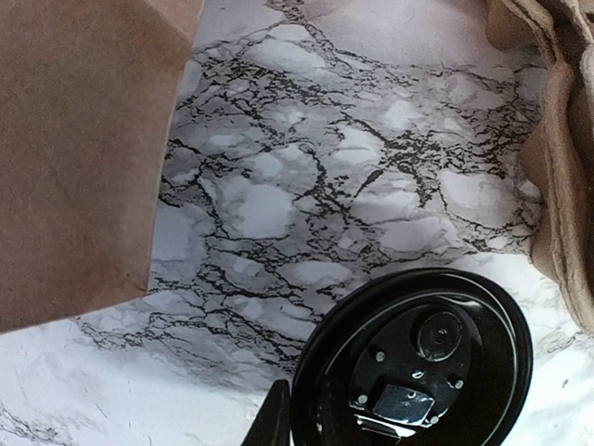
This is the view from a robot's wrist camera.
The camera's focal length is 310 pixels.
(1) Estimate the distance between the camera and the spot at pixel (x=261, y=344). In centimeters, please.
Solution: 11.7 centimeters
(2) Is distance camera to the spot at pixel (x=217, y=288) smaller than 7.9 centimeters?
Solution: No
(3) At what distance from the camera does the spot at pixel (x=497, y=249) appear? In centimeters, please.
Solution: 11.6 centimeters
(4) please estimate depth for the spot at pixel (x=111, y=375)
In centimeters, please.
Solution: 11.8 centimeters
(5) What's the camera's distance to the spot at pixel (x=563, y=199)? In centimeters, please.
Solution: 7.0 centimeters
